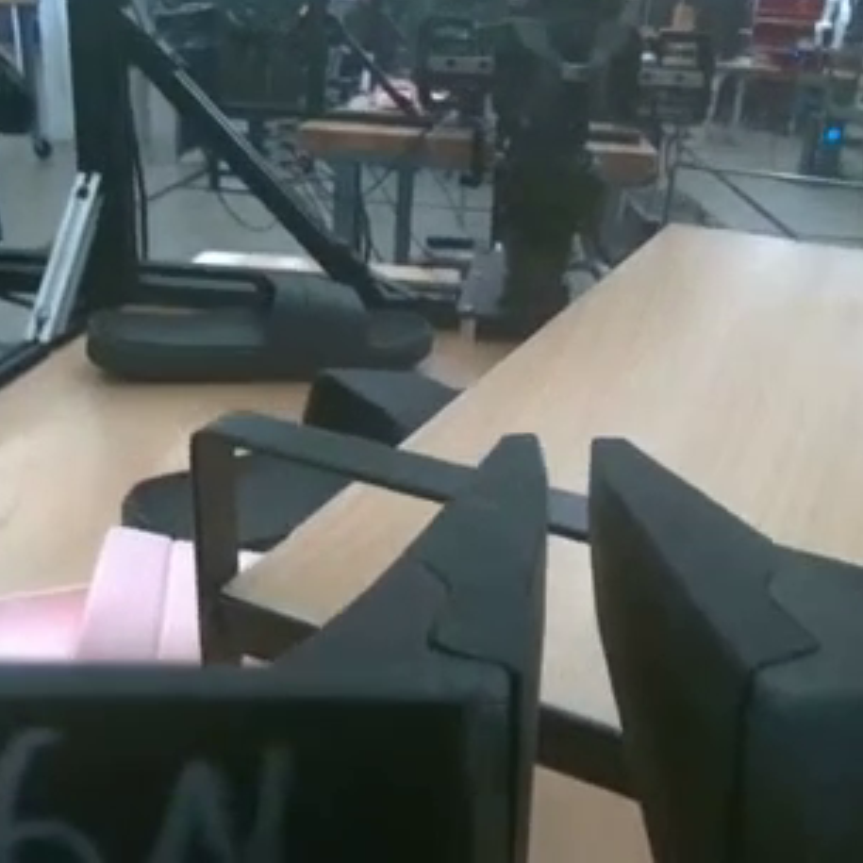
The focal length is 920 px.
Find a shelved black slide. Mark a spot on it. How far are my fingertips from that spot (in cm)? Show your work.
Where the fingertips would meet: at (564, 506), depth ≈ 10.9 cm
Shelved black slide: at (292, 338), depth ≈ 62.6 cm
Ahead = object depth - fingertip depth = 62.6 - 10.9 = 51.7 cm
Right of the fingertips ≈ -13.5 cm
Down from the fingertips ≈ -2.7 cm
Total distance = √(ahead² + right² + down²) = √(51.7² + (-13.5)² + (-2.7)²) = 53.5 cm
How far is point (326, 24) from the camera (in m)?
2.085
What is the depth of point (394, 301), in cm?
75.9
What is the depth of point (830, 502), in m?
0.204
